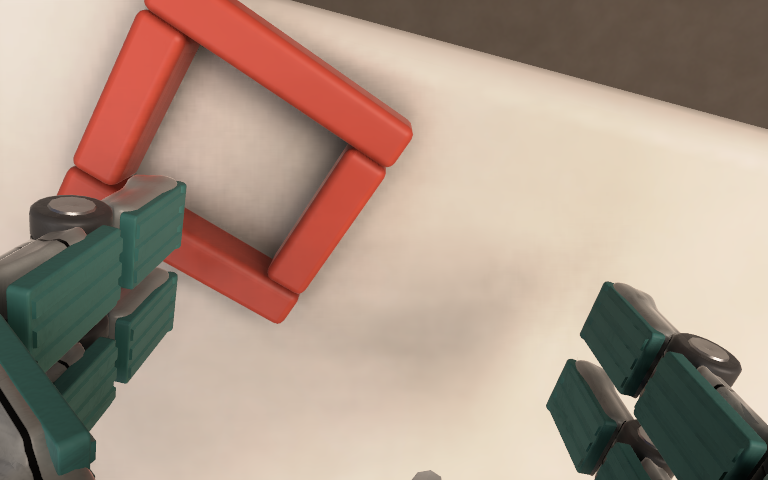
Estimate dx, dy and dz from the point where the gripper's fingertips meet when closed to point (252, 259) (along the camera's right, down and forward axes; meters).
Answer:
(-0.046, -0.012, 0.028)

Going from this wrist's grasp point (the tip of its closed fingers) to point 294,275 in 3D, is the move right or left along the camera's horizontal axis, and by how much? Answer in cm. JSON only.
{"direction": "left", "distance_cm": 3.0}

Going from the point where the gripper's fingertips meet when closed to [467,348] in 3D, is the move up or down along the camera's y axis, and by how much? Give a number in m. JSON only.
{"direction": "down", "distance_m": 0.025}

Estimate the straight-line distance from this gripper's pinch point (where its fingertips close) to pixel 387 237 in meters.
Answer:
0.04

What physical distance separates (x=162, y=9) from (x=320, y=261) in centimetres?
8.7

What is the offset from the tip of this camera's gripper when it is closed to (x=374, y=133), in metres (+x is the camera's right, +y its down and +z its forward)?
(-0.003, -0.051, 0.002)

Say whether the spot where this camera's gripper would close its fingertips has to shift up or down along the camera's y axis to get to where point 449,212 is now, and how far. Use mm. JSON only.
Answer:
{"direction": "up", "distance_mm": 29}

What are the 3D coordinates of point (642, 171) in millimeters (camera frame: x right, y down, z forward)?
(90, -24, 173)

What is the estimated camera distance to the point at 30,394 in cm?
6.0

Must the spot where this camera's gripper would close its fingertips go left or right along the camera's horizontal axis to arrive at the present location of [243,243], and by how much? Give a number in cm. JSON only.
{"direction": "left", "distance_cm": 5.1}

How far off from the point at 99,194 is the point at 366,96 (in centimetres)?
9.1

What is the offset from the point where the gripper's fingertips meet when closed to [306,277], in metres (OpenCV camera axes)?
(-0.026, -0.006, 0.022)

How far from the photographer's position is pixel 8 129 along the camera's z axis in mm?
170

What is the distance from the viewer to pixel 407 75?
162mm

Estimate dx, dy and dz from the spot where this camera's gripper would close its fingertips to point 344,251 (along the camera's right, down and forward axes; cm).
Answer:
(-1.5, -1.5, 3.8)

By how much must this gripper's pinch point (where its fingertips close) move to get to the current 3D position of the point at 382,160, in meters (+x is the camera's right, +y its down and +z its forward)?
(0.000, -0.044, 0.006)

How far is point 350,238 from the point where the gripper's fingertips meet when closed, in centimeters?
4.2

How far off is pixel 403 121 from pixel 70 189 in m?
0.11

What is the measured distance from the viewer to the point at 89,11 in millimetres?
155

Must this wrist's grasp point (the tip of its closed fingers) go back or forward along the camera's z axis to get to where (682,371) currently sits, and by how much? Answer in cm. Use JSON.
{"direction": "back", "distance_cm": 4.1}
